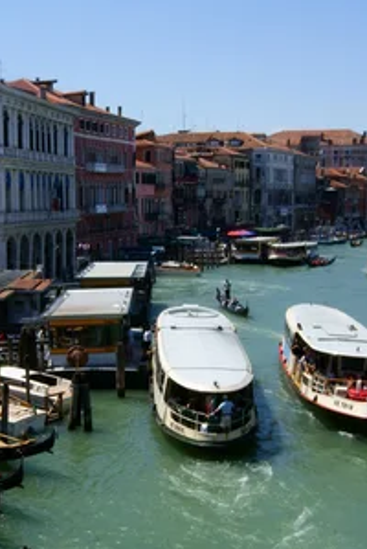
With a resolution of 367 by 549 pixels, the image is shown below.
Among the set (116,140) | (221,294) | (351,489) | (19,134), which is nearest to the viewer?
(351,489)

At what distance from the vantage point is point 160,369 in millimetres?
23654

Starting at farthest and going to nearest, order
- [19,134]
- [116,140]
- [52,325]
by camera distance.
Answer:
[116,140]
[19,134]
[52,325]

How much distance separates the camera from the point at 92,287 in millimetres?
33613

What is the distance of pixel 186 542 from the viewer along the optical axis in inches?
598

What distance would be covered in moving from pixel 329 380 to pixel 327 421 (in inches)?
35.7

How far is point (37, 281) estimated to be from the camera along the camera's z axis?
3079 cm

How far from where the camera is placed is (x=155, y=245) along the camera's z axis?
216 feet

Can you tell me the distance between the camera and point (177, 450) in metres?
20.3

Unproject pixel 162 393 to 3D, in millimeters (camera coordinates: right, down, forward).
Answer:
(-448, 2537, 22099)

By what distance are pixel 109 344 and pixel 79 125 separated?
95.4ft

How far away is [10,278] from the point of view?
31.4m

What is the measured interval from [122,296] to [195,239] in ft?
141

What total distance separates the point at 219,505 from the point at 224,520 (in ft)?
2.44

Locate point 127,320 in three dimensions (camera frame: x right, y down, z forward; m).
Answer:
(-1.56, 1.27, 28.92)

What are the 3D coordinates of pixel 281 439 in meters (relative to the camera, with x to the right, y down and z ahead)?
(2.02, 3.39, 21.40)

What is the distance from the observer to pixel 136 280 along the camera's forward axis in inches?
1376

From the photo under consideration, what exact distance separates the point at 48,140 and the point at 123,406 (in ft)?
73.0

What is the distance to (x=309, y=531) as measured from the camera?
15.8 meters

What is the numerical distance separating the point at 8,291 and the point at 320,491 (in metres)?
13.4

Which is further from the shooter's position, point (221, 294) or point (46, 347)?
point (221, 294)

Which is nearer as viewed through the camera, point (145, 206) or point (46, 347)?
point (46, 347)

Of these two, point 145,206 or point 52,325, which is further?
point 145,206
